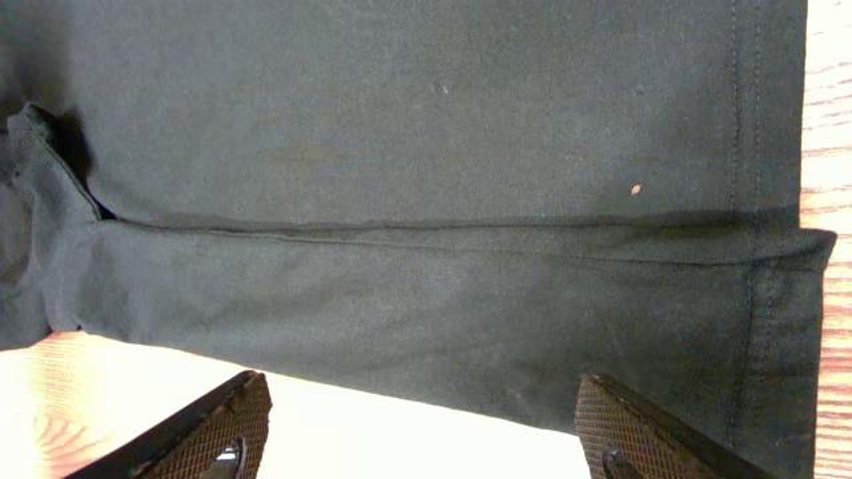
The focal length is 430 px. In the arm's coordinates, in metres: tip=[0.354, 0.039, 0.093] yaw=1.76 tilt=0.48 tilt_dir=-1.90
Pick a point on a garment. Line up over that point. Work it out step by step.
Garment: at (435, 201)
Where the gripper would land: (522, 276)
Error right in the image ~ -0.041 m
Error up in the image ~ 0.030 m
Image right, in the arm's axes = (cos(yaw), sin(yaw)) = (cos(1.76), sin(1.76)) = (-0.188, 0.982)
Image up, in the arm's axes = (-sin(yaw), cos(yaw)) = (-0.982, -0.188)
Move = error right * image right + error up * image up = -0.041 * (-0.188, 0.982) + 0.030 * (-0.982, -0.188) = (-0.022, -0.046) m
New position = tip + move = (0.354, 0.039) + (-0.022, -0.046) = (0.332, -0.007) m
Length of the move = sqrt((-0.022)**2 + (-0.046)**2) = 0.051 m
Already lined up (within 0.02 m)? 0.051 >= 0.02, so no
